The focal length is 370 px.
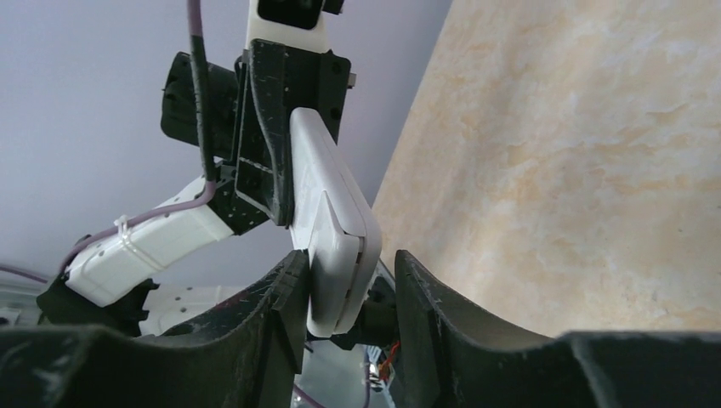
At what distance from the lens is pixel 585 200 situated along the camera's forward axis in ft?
1.067

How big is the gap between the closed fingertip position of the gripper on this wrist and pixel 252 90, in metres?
0.133

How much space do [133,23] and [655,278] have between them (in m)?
0.752

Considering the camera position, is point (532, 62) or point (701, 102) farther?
point (532, 62)

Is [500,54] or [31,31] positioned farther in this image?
[31,31]

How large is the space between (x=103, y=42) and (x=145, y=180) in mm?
233

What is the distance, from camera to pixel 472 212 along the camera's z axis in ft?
1.518

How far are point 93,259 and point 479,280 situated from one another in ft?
1.351

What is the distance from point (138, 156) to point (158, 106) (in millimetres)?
98

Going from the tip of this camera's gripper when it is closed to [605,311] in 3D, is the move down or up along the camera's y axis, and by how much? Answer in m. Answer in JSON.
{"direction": "down", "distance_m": 0.062}

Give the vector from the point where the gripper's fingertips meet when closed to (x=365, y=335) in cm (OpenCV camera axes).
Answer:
(1.0, 15.7, 35.6)

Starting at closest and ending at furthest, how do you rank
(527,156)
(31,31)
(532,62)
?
(527,156), (532,62), (31,31)

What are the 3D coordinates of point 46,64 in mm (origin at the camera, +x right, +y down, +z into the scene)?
(-497, -225, 575)

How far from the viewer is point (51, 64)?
1.891ft

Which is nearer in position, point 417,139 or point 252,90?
point 252,90

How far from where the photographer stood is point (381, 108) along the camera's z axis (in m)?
0.751

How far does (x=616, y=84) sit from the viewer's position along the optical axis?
32.6 centimetres

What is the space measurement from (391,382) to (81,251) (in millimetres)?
418

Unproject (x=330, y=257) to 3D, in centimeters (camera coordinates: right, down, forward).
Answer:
(-1.0, 1.8, 12.6)

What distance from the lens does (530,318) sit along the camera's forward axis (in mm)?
345

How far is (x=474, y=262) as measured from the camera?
1.428 feet

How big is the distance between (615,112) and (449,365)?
0.352 metres

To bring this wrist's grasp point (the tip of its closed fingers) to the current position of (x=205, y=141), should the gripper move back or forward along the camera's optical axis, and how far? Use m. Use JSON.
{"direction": "forward", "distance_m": 0.154}

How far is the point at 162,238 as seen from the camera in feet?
1.203

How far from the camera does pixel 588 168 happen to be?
1.082ft

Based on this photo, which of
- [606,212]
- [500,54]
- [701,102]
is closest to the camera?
[701,102]

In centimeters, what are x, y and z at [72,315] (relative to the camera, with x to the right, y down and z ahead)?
(-29.6, 11.2, 37.3)
